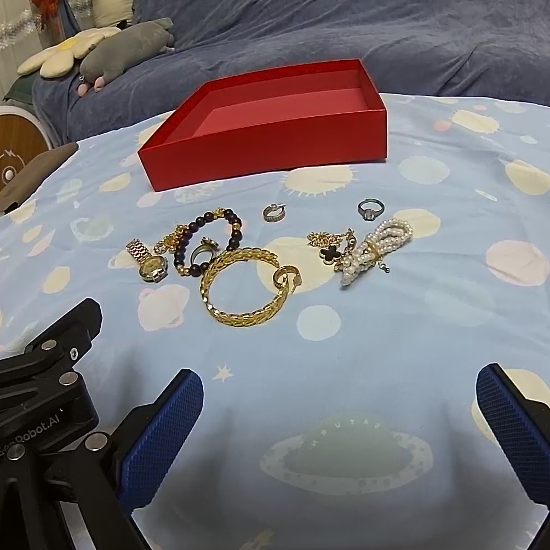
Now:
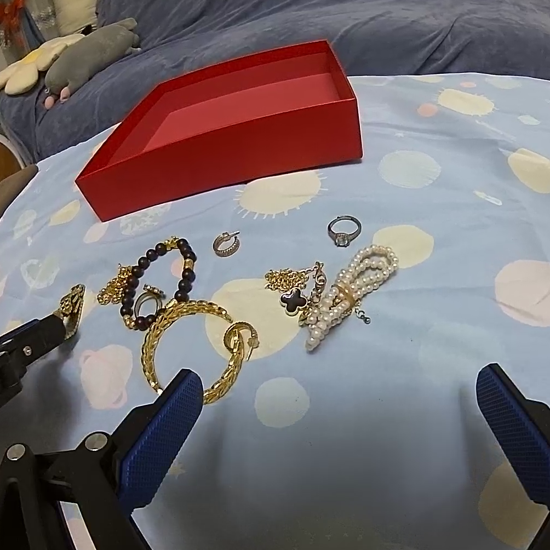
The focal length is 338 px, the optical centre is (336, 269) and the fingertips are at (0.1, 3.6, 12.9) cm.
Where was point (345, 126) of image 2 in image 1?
[374, 131]
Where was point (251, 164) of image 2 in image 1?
[292, 156]
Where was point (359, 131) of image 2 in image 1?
[385, 136]
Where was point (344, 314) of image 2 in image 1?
[370, 263]
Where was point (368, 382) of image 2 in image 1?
[387, 311]
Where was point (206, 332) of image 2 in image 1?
[257, 273]
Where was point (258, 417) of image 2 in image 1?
[299, 332]
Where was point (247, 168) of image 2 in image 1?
[289, 158]
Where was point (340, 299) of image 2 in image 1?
[368, 251]
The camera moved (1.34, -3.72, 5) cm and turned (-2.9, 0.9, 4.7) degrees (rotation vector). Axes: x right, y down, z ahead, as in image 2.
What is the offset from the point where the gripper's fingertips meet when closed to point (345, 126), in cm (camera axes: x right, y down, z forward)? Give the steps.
Match in image 1: (374, 131)
Lens distortion: too large to triangulate
Depth ≈ 22.3 cm
Right of the camera ≈ 0.6 cm
Down from the camera ≈ -10.1 cm
Offset = (right, down, depth) − fingertips = (0.6, -10.1, 22.3) − (0.1, 3.6, 12.9) = (0.5, -13.7, 9.4) cm
Would closing now pinch that exact spot? no
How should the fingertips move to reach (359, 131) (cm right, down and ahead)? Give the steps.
Match in image 1: (385, 136)
Lens distortion: too large to triangulate
Depth ≈ 22.7 cm
Right of the camera ≈ 1.6 cm
Down from the camera ≈ -9.9 cm
Offset = (right, down, depth) − fingertips = (1.6, -9.9, 22.7) − (0.1, 3.6, 12.9) = (1.5, -13.5, 9.8) cm
Would closing now pinch that exact spot? no
